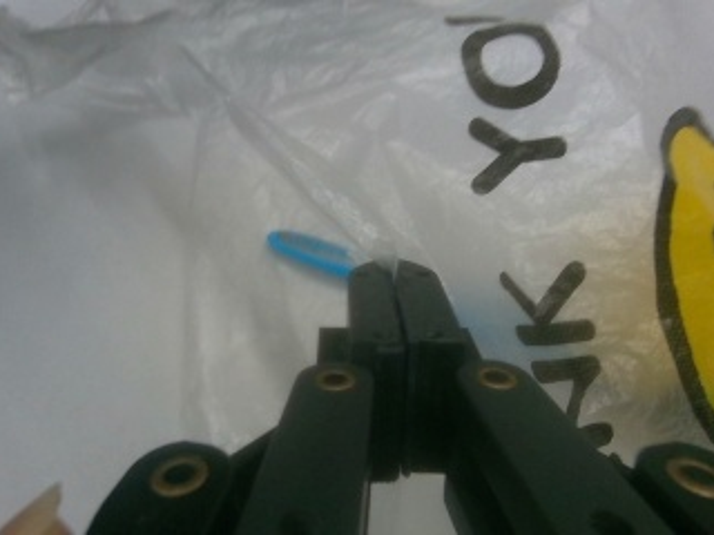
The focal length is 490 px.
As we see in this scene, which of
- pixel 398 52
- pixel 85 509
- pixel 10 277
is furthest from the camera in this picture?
pixel 398 52

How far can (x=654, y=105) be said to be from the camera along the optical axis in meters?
0.224

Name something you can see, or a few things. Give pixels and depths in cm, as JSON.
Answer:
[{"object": "plastic bag", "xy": [498, 146], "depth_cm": 22.1}]

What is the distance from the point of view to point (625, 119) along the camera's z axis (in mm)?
222

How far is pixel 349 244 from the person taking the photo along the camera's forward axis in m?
0.204

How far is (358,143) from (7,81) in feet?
0.714

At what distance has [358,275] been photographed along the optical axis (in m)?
0.110

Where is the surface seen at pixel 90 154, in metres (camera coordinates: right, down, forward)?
(-0.139, -0.059, 0.248)

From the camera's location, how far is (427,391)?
0.079 metres

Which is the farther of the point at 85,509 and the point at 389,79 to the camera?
the point at 389,79

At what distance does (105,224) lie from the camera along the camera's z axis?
0.226m

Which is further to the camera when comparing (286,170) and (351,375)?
(286,170)

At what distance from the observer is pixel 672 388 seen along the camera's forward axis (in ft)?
0.542

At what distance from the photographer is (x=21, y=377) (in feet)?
0.623

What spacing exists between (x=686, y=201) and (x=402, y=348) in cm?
17.6

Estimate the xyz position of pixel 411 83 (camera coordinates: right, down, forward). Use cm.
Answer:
(2.7, -9.1, 24.1)

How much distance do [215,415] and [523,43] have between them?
0.229 meters

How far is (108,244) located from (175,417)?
92mm
